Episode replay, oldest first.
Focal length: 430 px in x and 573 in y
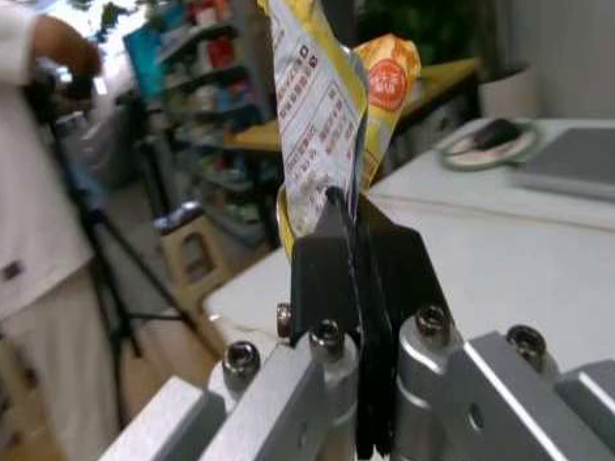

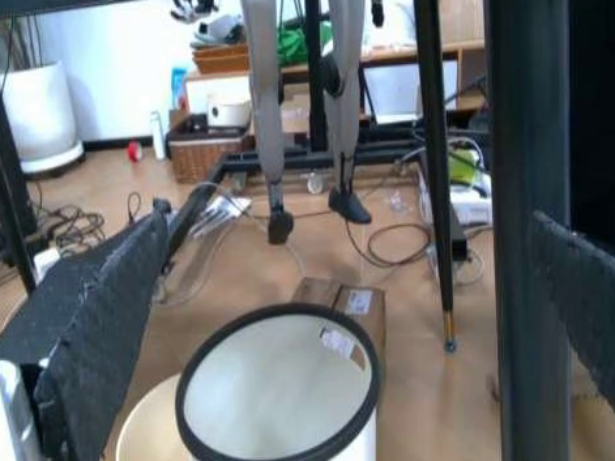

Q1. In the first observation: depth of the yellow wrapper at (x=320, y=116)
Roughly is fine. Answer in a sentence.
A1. The yellow wrapper at (x=320, y=116) lies at roughly 14 cm from the camera.

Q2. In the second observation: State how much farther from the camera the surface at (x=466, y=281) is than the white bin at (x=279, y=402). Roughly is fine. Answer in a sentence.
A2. The surface at (x=466, y=281) is farther from the camera than the white bin at (x=279, y=402) by 77 cm.

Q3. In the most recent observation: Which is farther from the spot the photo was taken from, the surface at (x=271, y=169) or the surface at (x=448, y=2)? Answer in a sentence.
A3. Looking at the surface at (x=271, y=169) and the surface at (x=448, y=2), the one further back is the surface at (x=448, y=2).

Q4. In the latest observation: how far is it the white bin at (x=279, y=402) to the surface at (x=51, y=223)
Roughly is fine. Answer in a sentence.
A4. The vector from the white bin at (x=279, y=402) to the surface at (x=51, y=223) has a length of 191 cm.

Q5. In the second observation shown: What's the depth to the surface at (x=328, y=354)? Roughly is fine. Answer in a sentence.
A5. The camera sees the surface at (x=328, y=354) at a depth of 56 cm.

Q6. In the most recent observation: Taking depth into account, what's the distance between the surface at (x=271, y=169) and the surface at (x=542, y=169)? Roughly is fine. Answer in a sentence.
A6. The distance of the surface at (x=271, y=169) from the surface at (x=542, y=169) is about 102 cm.

